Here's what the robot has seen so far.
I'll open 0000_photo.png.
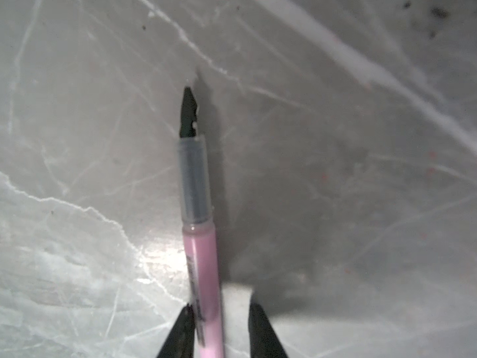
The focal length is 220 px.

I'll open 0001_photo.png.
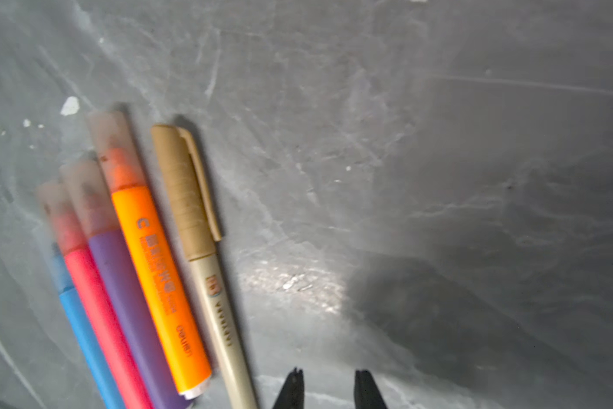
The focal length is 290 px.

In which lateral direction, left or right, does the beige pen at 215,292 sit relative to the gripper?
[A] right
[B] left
[B] left
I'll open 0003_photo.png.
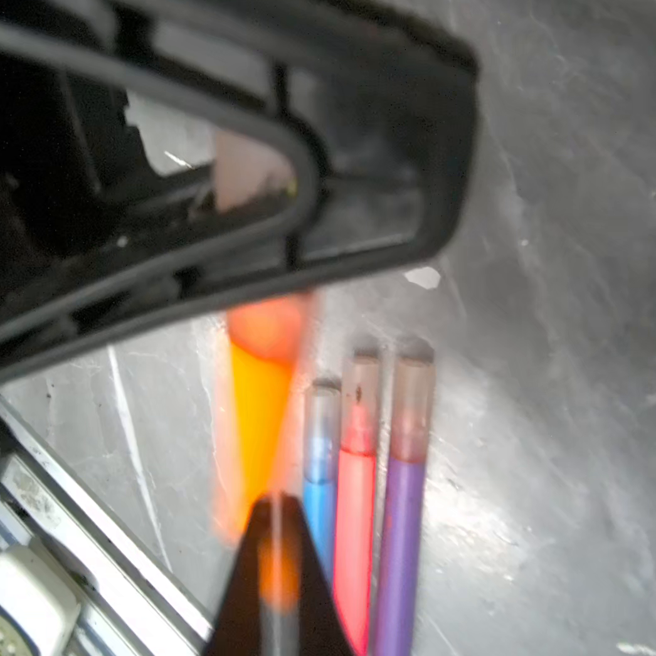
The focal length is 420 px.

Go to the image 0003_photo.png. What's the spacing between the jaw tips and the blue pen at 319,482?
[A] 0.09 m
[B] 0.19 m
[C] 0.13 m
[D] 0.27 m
[A] 0.09 m
